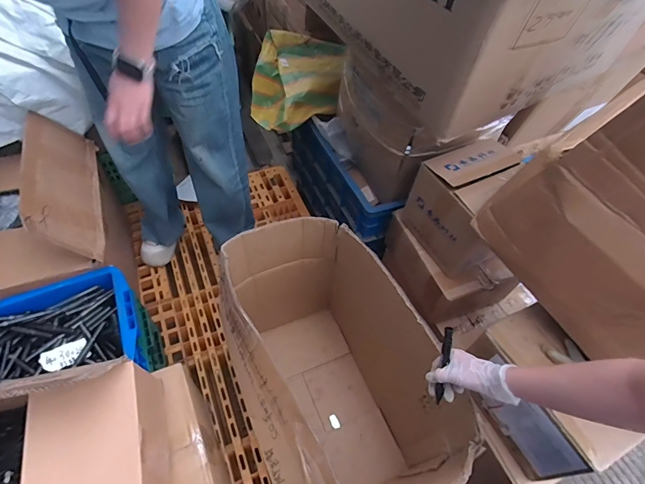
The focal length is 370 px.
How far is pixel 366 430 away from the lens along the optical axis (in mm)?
1047

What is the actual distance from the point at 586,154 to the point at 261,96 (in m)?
1.087

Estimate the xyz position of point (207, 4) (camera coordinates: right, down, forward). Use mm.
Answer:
(-228, -468, 724)

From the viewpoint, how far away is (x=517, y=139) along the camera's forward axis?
1.209 m

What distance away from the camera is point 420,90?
2.248ft

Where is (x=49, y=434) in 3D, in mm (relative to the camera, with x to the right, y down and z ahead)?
(-393, 277, 523)

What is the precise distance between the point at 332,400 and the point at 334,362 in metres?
0.109

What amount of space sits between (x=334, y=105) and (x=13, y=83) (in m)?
0.880

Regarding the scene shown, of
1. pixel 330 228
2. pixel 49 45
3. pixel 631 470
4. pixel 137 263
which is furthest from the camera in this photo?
pixel 137 263

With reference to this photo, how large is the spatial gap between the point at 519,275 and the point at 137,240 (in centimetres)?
124.5

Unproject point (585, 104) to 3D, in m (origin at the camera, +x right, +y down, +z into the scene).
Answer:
(0.748, -0.392, 1.074)

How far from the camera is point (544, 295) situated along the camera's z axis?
0.679 meters

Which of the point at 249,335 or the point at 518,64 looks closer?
the point at 518,64

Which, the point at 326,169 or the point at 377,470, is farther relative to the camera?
the point at 326,169

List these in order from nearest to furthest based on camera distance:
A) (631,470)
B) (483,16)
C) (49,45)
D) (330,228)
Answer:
1. (483,16)
2. (631,470)
3. (330,228)
4. (49,45)

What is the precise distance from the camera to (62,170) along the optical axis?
3.152ft

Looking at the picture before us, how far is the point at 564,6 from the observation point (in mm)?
538

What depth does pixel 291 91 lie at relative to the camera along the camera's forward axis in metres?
1.217

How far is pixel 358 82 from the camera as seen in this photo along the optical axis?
908 mm

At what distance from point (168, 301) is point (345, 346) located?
0.603 metres

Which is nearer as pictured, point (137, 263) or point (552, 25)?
point (552, 25)

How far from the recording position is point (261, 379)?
2.325ft

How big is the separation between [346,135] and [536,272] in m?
0.711
